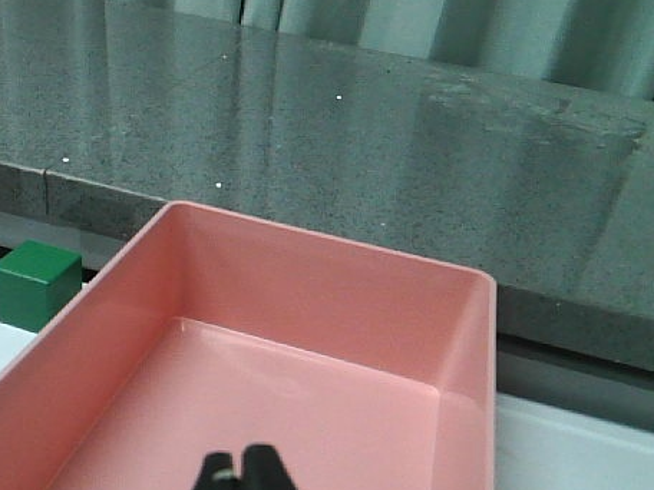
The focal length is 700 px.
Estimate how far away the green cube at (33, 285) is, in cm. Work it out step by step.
Real span ≈ 6.7 cm
Edge pixels: (22, 327), (45, 244)
Apparent span = √((45 - 22)² + (327 - 244)²) = 86 px
Distance from the camera = focal length × real span / apparent span = 700 × 6.7 / 86 = 54.5 cm
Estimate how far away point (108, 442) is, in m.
0.443
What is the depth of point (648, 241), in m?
0.570
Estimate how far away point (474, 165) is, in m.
0.691
